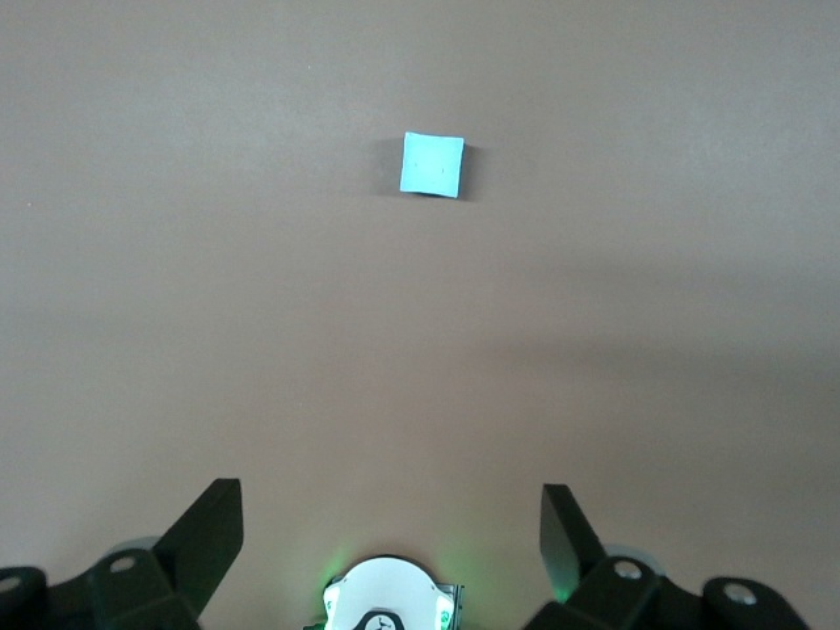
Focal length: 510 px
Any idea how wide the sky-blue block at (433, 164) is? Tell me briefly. Approximately 6.1 centimetres.
